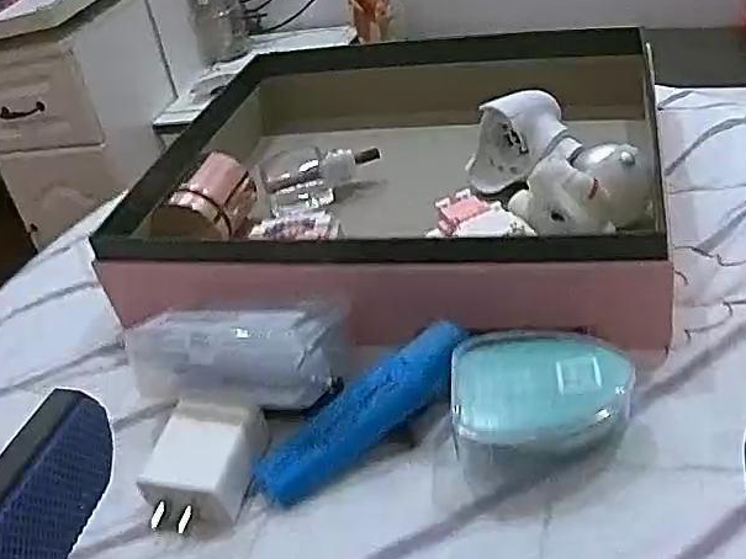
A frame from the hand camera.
Moving the blue bar toward the white charger plug: is that a move to the left or to the right in this view?
Options: left | right
Answer: left
Compared to the teal heart-shaped case at column 538, row 400, does the blue bar lie to the left or the right in this wrist-camera image?
Options: right | left
Answer: left
In this gripper camera view, is the teal heart-shaped case at column 538, row 400 narrow enough to fit between fingers that open to 1 in?
Options: No | Yes
Answer: No
